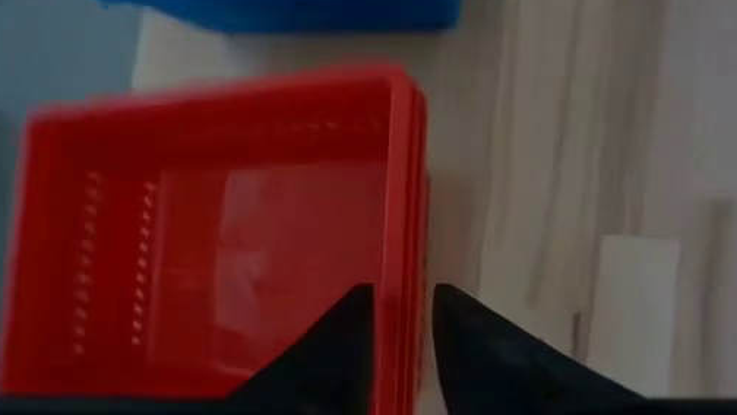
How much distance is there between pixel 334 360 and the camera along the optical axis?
6.8 centimetres

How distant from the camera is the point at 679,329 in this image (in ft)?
0.874

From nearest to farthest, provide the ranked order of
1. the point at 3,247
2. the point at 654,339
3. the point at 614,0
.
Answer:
1. the point at 654,339
2. the point at 614,0
3. the point at 3,247

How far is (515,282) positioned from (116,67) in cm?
179.5

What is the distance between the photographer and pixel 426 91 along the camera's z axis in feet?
1.139

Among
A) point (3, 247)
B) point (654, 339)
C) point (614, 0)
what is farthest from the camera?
point (3, 247)

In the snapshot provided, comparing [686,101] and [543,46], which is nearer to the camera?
[686,101]

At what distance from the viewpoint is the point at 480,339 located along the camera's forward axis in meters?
0.076

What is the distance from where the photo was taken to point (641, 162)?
28.6 centimetres

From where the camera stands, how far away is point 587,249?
0.953ft

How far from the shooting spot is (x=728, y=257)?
0.860ft

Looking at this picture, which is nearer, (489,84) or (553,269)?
(553,269)

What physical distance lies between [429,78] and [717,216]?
0.658 feet

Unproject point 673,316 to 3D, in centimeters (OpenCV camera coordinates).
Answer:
(17.6, 6.3, 26.8)

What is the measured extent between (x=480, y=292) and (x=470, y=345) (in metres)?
0.242

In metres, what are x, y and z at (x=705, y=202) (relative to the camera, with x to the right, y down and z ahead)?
(0.194, -0.003, 0.270)

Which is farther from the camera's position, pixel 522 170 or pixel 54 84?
pixel 54 84

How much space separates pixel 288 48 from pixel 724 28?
11.84 inches

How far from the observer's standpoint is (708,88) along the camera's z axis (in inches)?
10.93

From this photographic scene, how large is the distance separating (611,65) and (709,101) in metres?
0.059

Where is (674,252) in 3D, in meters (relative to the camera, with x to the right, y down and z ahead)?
(0.179, 0.026, 0.273)

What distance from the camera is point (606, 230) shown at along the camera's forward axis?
288 millimetres

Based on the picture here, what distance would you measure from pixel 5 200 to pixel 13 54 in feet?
2.007
